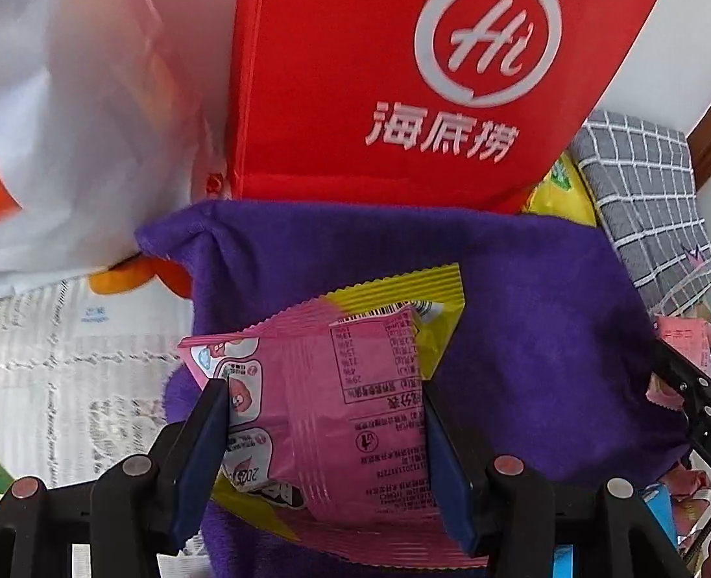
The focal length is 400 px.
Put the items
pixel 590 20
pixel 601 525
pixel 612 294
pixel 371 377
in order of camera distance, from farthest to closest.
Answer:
pixel 612 294, pixel 590 20, pixel 371 377, pixel 601 525

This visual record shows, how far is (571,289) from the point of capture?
0.29 metres

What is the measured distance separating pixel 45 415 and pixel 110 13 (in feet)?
0.60

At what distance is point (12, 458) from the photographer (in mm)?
128

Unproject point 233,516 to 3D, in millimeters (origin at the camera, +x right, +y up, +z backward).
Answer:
(-45, -88, -130)

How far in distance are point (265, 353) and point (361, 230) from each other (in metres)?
0.14

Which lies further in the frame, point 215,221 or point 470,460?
point 215,221

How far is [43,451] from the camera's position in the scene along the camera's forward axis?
13.7 centimetres

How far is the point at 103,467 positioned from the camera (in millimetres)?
144

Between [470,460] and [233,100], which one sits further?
[233,100]

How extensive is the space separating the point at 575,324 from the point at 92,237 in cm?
32.6

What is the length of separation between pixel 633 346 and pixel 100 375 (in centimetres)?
36.8

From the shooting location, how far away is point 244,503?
0.10m

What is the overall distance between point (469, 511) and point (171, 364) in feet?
0.54

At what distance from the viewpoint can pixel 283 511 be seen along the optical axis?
9.7 centimetres

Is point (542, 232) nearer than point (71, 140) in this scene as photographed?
No

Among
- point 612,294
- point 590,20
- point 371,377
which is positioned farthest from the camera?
point 612,294

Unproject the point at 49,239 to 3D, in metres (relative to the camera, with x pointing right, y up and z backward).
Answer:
(-0.140, 0.023, -0.143)

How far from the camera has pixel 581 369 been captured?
0.841 ft

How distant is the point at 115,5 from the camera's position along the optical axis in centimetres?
10.3

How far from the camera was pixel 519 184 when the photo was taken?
0.868ft

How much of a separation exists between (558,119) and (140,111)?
23.7cm

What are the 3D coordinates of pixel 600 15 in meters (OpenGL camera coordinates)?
(0.138, 0.146, -0.147)
